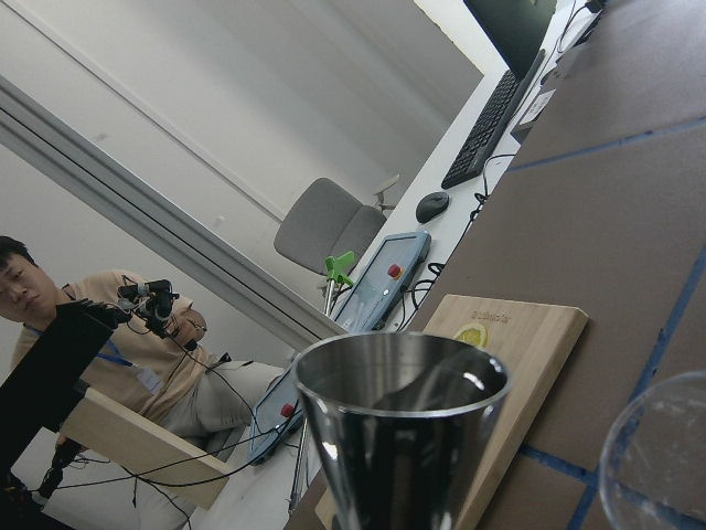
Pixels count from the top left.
Point (634,71) further away than point (629,434)?
yes
distance camera point (275,391)
(Unit: centimetres) Digits only.
129.1
Is point (108,417) at less than 220 cm from the camera?
yes
Between point (373,41) and point (461,299), which is at greater depth?
point (373,41)
Need depth of point (114,38) from the camera. (Unit: centimetres) Digits only.
240.3
In three-dimensional space, how far apart are point (629,434) and point (114,38)? (Unit: centimetres) Digits only.
278.6
For the log: distance between point (275,391) and point (461,299)? (Unit: centimetres) Digits only.
76.0
